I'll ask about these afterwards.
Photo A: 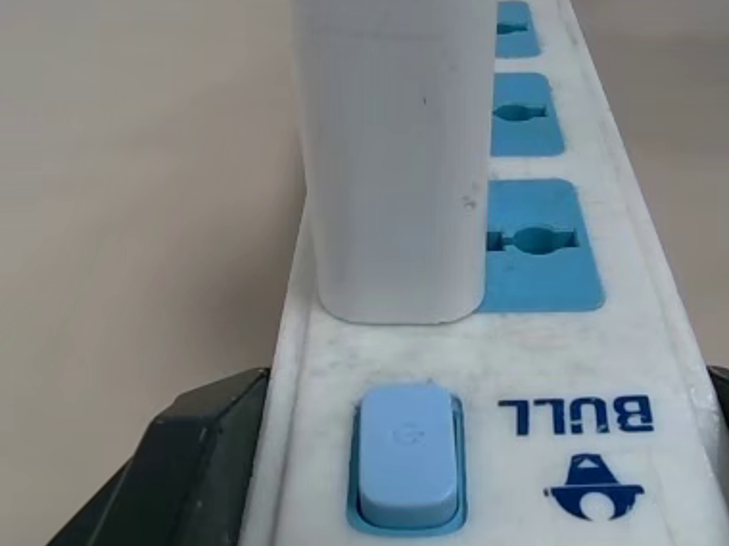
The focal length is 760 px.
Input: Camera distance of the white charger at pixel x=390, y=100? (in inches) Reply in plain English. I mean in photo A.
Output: Seen from the camera, the white charger at pixel x=390, y=100 lies at a depth of 3.3 inches.
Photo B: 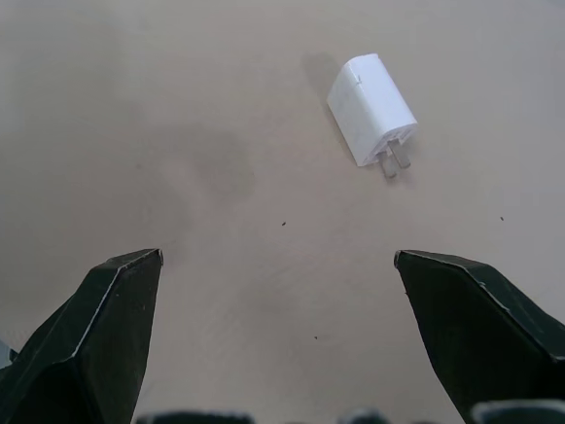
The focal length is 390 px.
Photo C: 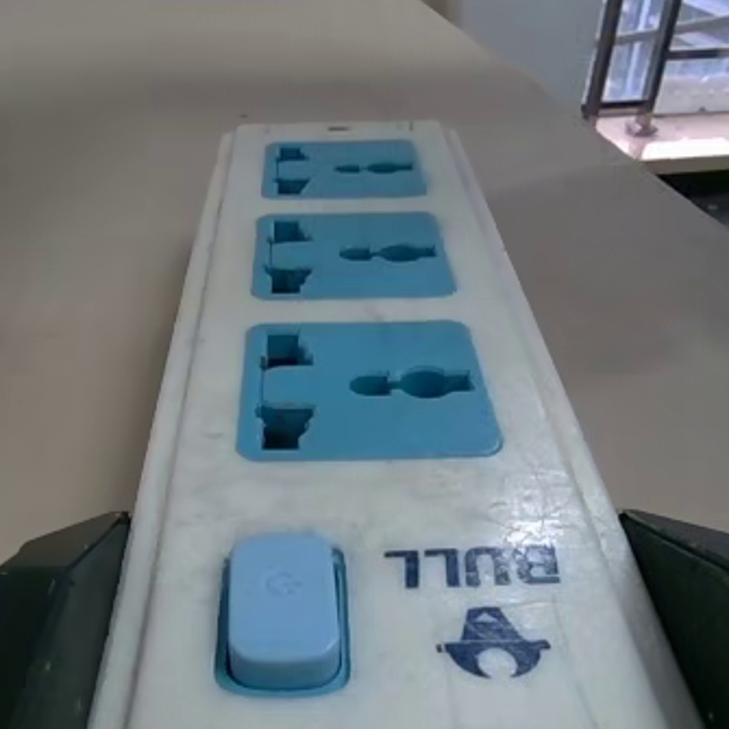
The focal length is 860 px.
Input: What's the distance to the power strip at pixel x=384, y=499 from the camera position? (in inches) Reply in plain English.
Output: The power strip at pixel x=384, y=499 appears at a camera distance of 3.9 inches.
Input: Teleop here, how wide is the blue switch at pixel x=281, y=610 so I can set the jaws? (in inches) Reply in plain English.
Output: The breadth of the blue switch at pixel x=281, y=610 is about 0.5 inches.
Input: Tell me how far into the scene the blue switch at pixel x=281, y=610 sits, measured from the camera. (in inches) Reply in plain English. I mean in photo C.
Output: The blue switch at pixel x=281, y=610 sits 3.2 inches from the camera.
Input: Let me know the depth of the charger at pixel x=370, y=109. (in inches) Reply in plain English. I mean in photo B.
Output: From the lens, the charger at pixel x=370, y=109 is about 6.8 inches away.
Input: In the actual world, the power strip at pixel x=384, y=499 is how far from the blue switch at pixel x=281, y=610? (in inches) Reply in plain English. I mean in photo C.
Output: Measured in 3D, the distance from the power strip at pixel x=384, y=499 to the blue switch at pixel x=281, y=610 is 0.9 inches.
